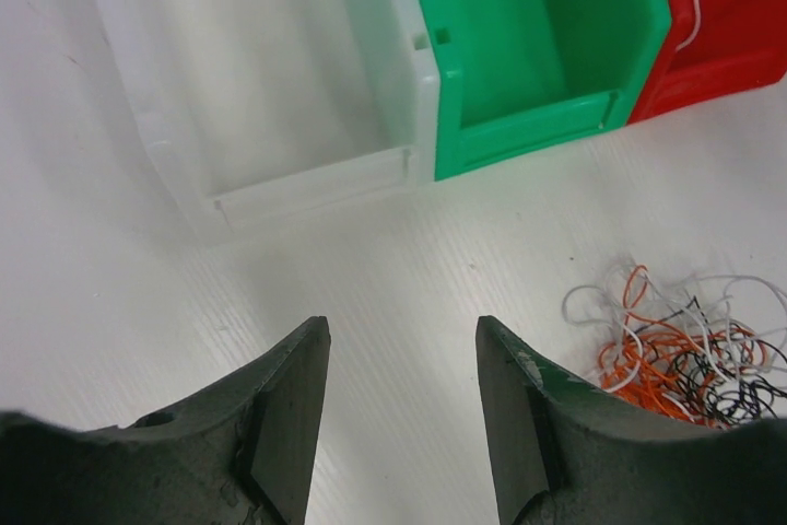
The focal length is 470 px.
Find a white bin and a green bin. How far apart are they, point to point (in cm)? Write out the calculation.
White bin: at (282, 88), depth ≈ 26.0 cm
Green bin: at (545, 60), depth ≈ 29.3 cm
Offset in the image plane ≈ 15.8 cm
Depth offset = 29.3 − 26.0 = 3.3 cm
Straight-line distance = √(offset in the image plane² + depth offset²) = √(15.8² + 3.3²) = 16.1 cm
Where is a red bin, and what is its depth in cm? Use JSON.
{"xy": [736, 43], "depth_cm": 29.4}
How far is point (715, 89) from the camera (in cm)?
28.0
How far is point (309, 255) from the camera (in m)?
0.268
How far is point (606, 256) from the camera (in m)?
0.311
